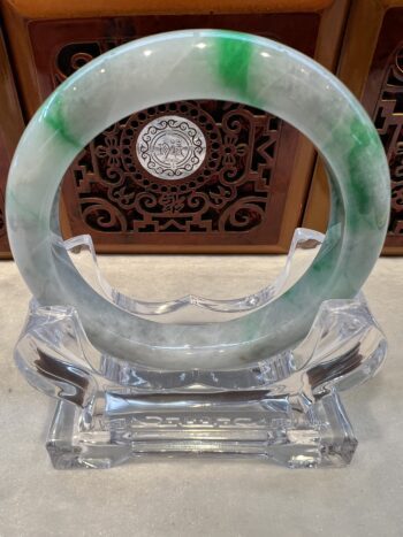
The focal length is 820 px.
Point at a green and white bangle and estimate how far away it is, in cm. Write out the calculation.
Position in the image: (225, 82)
Opposite edges: (7, 202), (387, 171)
Size in the image = √((387 − 7)² + (202 − 171)²) = 381 px
Real size ≈ 7.3 cm
Distance from the camera = focal length × real size ÷ size in the image = 820 × 7.3 ÷ 381 = 15.7 cm
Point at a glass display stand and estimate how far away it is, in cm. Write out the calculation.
Position in the image: (202, 398)
Opposite edges: (29, 381), (378, 367)
Size in the image = √((378 − 29)² + (381 − 367)²) = 349 px
Real size ≈ 7.8 cm
Distance from the camera = focal length × real size ÷ size in the image = 820 × 7.8 ÷ 349 = 18.3 cm
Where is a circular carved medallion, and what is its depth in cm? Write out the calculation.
Position in the image: (170, 147)
Opposite edges: (136, 147), (205, 147)
Size in the image = 205 − 136 = 69 px
Real size ≈ 1.9 cm
Distance from the camera = focal length × real size ÷ size in the image = 820 × 1.9 ÷ 69 = 22.6 cm
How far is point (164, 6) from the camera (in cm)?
19.6
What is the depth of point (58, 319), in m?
0.169
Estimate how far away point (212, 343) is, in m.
0.181
